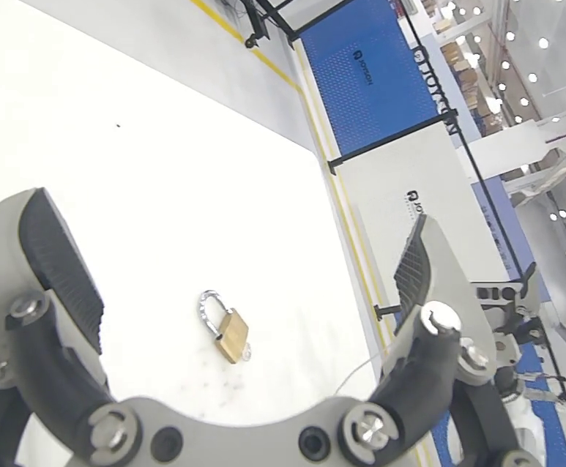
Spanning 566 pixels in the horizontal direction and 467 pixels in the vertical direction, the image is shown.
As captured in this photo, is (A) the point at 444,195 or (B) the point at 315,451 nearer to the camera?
(B) the point at 315,451

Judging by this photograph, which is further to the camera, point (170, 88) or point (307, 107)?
point (307, 107)

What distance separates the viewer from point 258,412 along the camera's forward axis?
1.278ft

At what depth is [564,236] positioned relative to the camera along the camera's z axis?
5.756 metres

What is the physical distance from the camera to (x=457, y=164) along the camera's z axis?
248.6 centimetres

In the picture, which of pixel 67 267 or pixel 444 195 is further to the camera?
pixel 444 195

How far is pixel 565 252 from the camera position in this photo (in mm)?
5762

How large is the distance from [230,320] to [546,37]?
6623 millimetres

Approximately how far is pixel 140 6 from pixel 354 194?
1989mm

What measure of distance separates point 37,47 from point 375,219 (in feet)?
8.770

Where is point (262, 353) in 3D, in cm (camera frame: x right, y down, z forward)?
(-2.5, 14.2, 42.4)

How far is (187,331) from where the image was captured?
32.8 cm

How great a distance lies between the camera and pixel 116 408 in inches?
2.50

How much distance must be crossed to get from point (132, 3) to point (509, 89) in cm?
623.0

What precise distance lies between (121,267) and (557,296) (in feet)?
23.495

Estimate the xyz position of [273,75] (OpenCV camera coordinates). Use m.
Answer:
(-0.075, -1.335, 2.852)

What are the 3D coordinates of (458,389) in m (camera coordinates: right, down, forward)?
(0.040, 0.035, 0.085)

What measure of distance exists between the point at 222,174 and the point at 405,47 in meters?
2.728

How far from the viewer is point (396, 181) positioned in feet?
8.820

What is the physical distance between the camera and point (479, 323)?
9.1 centimetres

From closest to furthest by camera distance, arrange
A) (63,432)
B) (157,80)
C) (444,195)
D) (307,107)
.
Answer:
(63,432), (157,80), (444,195), (307,107)

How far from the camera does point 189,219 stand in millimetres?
367

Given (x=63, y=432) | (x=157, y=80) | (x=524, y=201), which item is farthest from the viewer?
(x=524, y=201)
